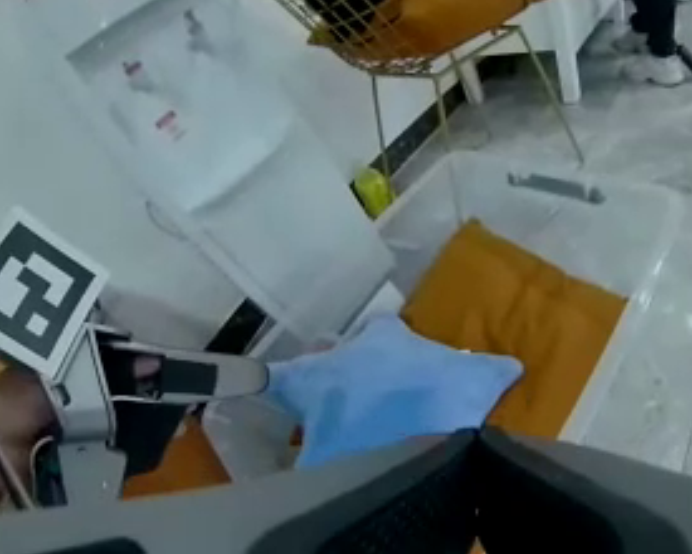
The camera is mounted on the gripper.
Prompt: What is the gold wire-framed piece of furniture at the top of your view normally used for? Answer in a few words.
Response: Sitting on

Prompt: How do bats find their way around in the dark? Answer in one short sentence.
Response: Many bats use echolocation, listening for the echoes of their calls.

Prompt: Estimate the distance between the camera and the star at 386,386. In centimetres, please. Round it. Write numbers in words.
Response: forty-four centimetres

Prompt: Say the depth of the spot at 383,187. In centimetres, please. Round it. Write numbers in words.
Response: one hundred four centimetres

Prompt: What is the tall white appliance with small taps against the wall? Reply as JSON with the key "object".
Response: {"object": "water dispenser"}

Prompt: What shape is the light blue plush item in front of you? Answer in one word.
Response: Star

